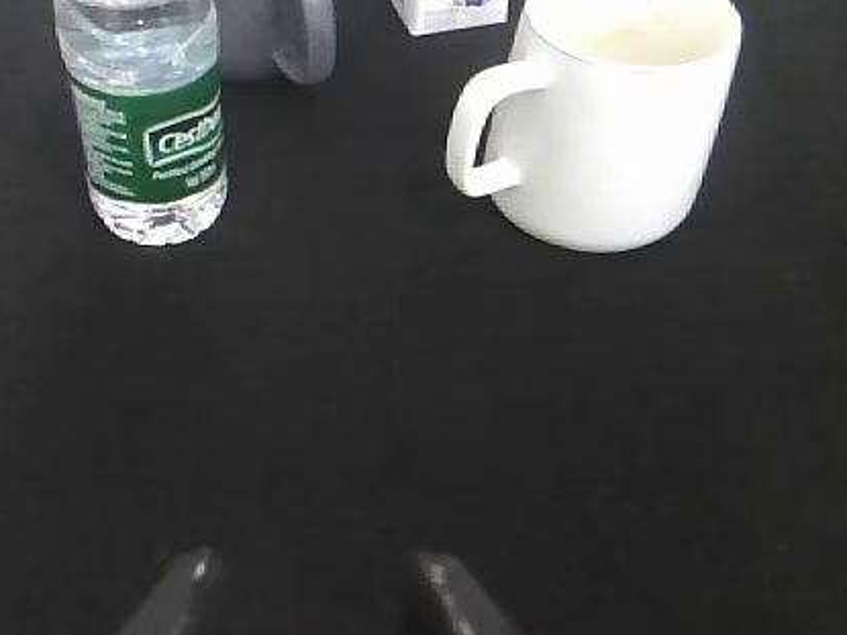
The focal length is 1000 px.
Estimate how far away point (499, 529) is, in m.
0.324
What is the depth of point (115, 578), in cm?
31.2
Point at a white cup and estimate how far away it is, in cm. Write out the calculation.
Position in the image: (615, 96)
Opposite edges: (491, 66), (714, 140)
Apparent size = √((714 − 491)² + (140 − 66)²) = 235 px
Actual size ≈ 9.4 cm
Distance from the camera = focal length × actual size / apparent size = 1000 × 9.4 / 235 = 40.0 cm
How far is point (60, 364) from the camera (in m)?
0.371
